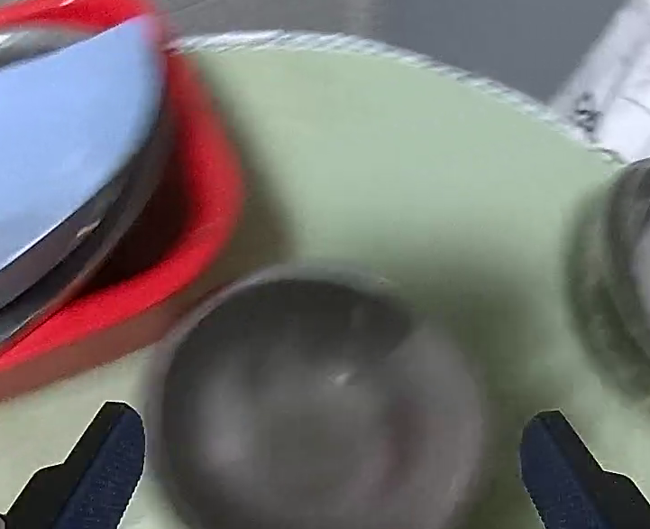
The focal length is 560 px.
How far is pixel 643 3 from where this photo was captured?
619mm

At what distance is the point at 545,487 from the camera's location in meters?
0.090

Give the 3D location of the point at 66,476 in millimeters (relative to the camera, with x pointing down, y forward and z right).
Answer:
(34, 78, -42)

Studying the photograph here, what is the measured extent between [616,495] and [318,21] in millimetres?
1082

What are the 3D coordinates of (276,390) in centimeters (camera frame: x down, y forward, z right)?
(4.4, 18.9, -1.7)

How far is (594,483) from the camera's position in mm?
78

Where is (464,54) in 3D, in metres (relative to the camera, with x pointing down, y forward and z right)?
(-0.391, 0.962, 0.261)

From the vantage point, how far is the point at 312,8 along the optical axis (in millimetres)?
989

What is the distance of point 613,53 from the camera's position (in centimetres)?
70.6

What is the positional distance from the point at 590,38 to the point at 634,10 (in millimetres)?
98

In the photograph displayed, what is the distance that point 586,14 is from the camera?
710 mm

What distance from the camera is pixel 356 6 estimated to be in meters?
1.048

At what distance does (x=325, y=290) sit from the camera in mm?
196

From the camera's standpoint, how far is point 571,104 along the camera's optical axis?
32.55 inches
